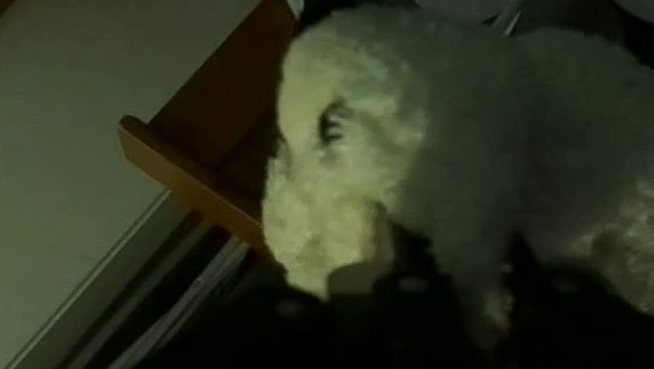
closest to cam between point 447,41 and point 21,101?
I'd say point 447,41.
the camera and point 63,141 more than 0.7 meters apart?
Yes
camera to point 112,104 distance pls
It's roughly 1.64 meters from the lens.
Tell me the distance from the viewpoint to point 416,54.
It's 0.16 meters away.
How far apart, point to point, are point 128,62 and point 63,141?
I'd say 0.20 meters.
